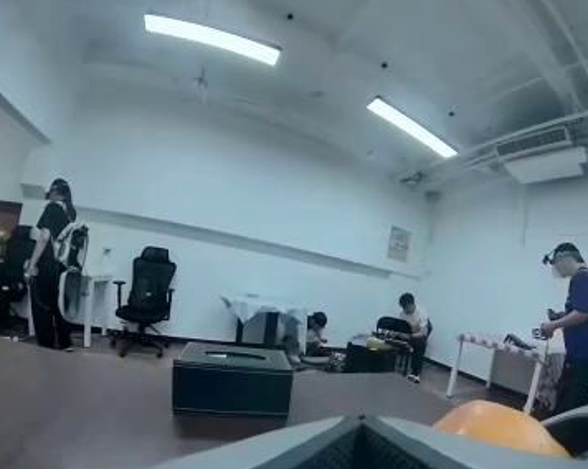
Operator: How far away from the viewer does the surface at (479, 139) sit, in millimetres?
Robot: Around 3057 millimetres.
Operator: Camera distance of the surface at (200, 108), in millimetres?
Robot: Around 3603 millimetres.
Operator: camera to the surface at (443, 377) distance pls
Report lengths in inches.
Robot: Around 109.9 inches.
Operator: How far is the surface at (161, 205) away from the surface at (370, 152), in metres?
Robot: Around 3.071 metres.
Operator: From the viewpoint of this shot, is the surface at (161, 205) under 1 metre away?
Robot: No.
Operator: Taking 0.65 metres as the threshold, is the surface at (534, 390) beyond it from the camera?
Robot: Yes.
